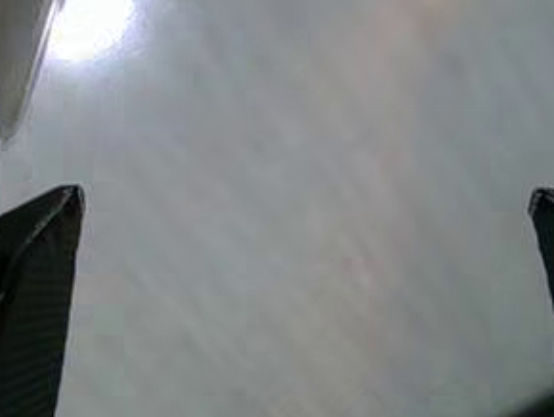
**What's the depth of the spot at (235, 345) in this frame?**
666 mm, roughly.

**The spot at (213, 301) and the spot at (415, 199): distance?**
Straight line: 181 mm.

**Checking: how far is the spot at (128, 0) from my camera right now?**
I'd say 512 mm.

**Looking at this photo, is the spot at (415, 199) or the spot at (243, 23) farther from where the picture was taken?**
The spot at (415, 199) is the farther one.

